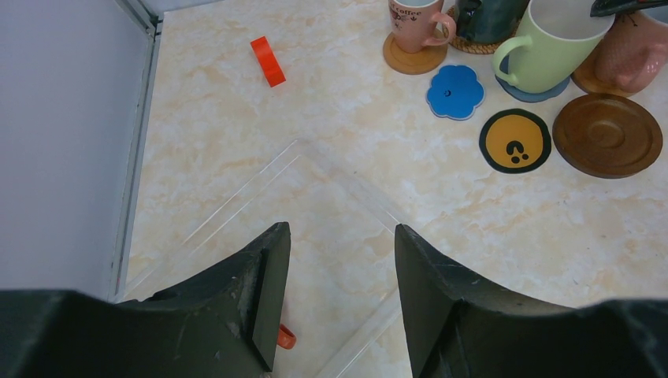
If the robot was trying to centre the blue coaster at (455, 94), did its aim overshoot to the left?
Yes
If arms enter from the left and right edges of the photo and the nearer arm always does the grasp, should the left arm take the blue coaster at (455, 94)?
No
